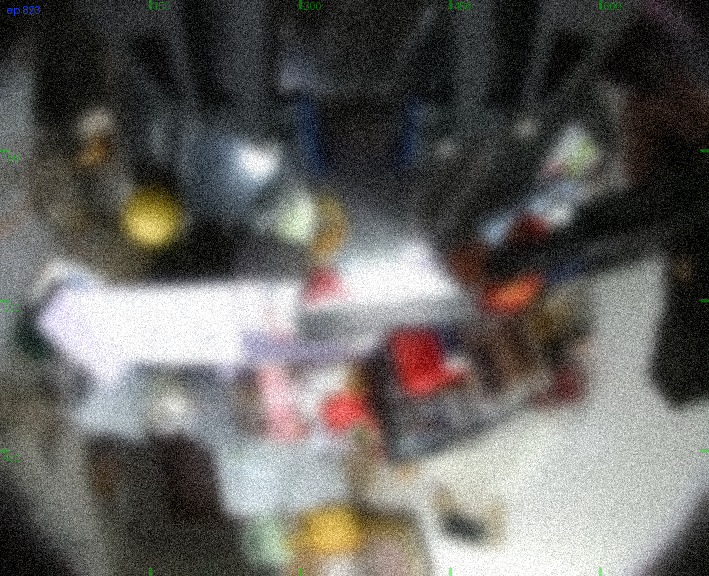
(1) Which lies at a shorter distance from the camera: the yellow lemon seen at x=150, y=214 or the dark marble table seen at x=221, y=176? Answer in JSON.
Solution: {"result": "yellow lemon"}
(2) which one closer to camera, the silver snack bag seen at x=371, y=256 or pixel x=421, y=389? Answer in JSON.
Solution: {"result": "silver snack bag seen at x=371, y=256"}
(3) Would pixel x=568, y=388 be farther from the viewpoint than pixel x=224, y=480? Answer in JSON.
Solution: {"result": false}
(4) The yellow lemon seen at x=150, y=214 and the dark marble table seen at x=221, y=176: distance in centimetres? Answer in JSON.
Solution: {"result_cm": 7.6}
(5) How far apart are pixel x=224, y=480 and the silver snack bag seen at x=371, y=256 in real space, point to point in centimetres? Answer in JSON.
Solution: {"result_cm": 113.2}
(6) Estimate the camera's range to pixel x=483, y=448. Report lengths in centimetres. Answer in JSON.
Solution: {"result_cm": 46.1}
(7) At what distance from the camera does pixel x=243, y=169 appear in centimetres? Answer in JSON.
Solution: {"result_cm": 22.2}
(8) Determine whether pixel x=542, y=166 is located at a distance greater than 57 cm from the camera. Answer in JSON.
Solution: {"result": false}
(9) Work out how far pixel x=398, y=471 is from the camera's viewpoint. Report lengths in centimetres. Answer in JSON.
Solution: {"result_cm": 41.3}
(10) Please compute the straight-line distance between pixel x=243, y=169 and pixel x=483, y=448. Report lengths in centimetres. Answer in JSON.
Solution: {"result_cm": 65.3}
